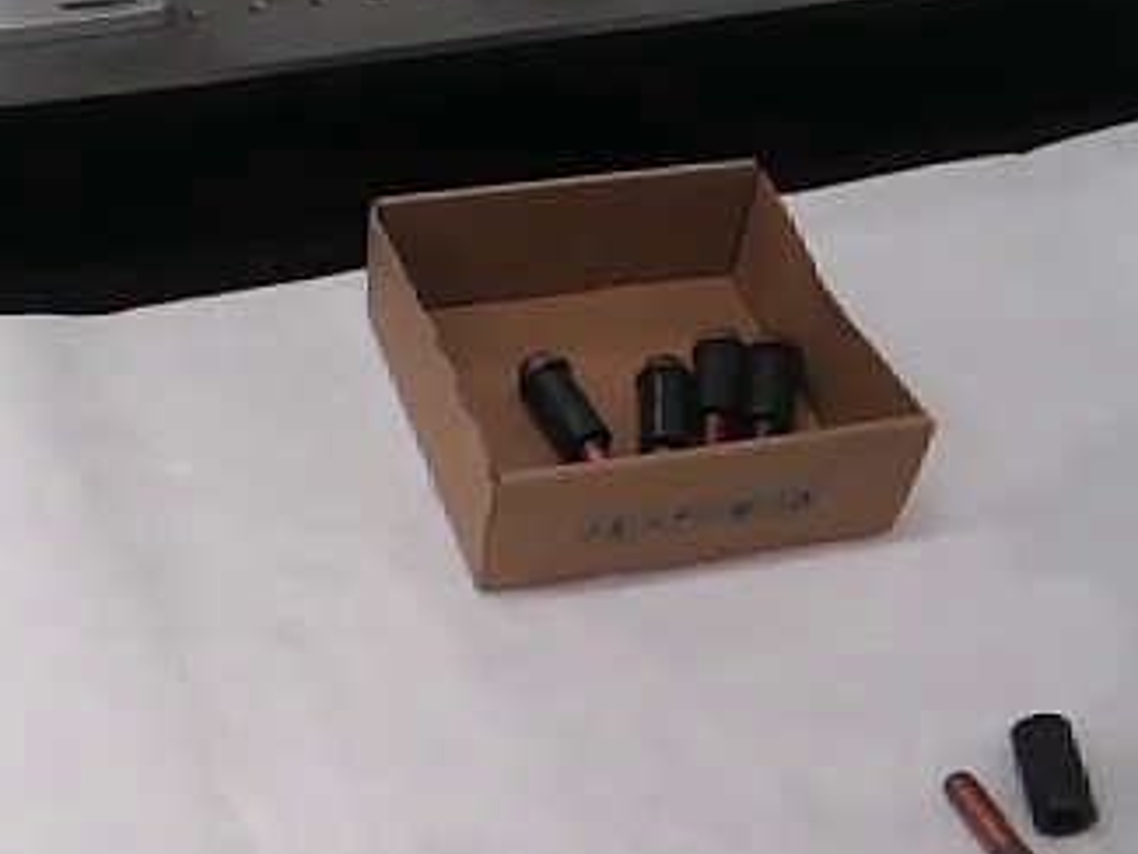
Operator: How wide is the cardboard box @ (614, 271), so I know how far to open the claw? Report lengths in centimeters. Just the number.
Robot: 16.0
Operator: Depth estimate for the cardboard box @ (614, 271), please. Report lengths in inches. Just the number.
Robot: 26.5
